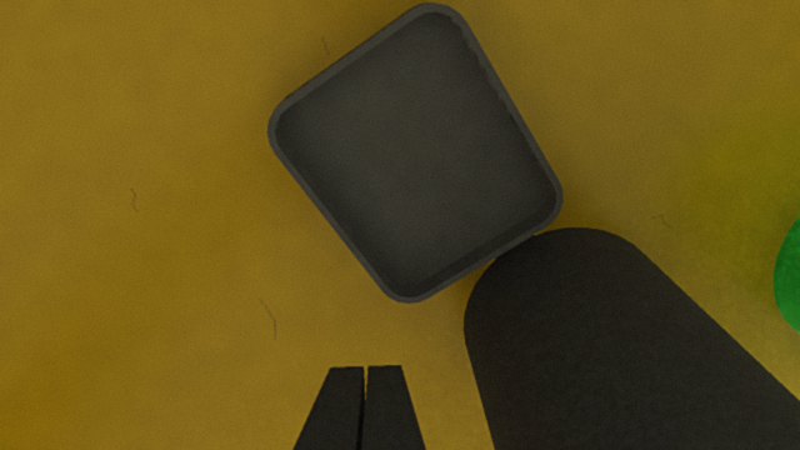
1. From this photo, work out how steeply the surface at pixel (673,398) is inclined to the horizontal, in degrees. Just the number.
90
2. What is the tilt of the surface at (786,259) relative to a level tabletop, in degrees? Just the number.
90
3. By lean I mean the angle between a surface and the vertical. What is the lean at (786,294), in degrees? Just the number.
0
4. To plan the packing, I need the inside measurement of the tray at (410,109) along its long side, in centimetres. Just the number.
6.9
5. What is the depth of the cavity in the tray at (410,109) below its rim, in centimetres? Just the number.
0.8
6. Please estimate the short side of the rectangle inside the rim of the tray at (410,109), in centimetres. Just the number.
5.8
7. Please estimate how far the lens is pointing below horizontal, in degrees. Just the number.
68
